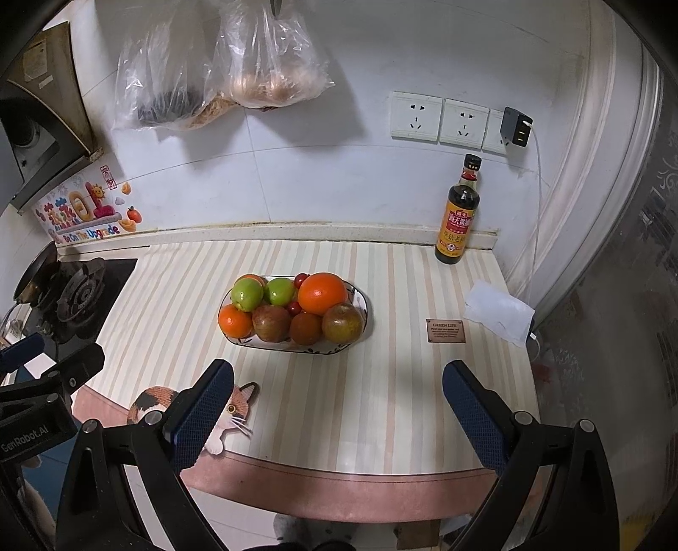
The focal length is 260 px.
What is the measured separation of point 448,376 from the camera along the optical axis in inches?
4.11

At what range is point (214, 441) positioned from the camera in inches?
13.12

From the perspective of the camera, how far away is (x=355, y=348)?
435 mm

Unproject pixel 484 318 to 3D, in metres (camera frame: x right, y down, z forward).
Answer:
(0.276, 0.057, 0.436)

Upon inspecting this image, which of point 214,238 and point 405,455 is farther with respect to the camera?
point 214,238

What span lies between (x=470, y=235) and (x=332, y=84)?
0.447m

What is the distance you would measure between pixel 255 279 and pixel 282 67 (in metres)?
0.338

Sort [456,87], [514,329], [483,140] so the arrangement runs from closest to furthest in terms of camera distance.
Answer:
[456,87], [483,140], [514,329]

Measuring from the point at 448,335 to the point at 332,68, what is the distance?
1.651ft

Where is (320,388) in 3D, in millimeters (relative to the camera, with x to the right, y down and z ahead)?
(-26, 159, 393)

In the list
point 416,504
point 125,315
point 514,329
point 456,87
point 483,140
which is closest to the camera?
point 416,504

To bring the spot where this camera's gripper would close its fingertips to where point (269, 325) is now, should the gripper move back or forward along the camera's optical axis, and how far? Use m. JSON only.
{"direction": "forward", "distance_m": 0.270}

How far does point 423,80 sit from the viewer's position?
31.2 centimetres

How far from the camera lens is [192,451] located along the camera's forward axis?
0.221 feet

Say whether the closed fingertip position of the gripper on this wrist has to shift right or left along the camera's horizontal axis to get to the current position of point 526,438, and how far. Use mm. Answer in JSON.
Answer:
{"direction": "right", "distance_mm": 57}

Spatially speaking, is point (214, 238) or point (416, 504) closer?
point (416, 504)

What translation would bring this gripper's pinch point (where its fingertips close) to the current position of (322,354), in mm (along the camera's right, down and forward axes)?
(-26, 76, 301)

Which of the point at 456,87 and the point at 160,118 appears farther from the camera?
the point at 456,87

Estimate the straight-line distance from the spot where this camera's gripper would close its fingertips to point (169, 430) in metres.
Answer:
0.087

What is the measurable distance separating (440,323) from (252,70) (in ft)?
1.671

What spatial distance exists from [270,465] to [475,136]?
64.6cm

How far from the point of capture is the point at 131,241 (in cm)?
64.4

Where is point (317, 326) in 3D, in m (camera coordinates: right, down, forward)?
(-0.031, 0.060, 0.408)

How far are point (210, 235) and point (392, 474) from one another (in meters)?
0.657

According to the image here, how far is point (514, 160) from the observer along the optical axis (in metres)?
0.391

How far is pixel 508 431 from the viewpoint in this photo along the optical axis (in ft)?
0.199

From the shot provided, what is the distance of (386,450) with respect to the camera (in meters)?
0.325
